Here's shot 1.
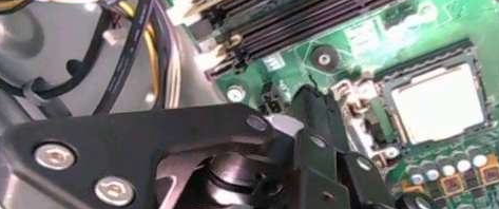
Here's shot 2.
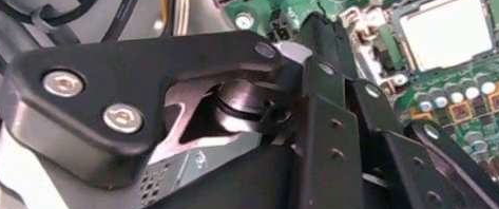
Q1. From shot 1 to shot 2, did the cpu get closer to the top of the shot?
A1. yes

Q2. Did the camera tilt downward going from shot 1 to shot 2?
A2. yes

